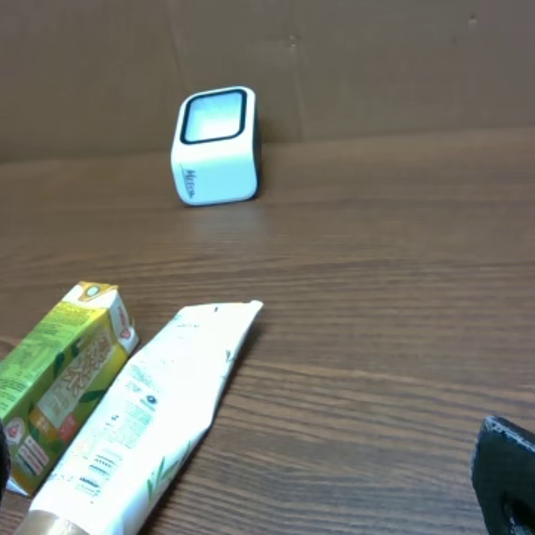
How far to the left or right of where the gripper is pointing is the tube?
5.2 cm left
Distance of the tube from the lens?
27.2 cm
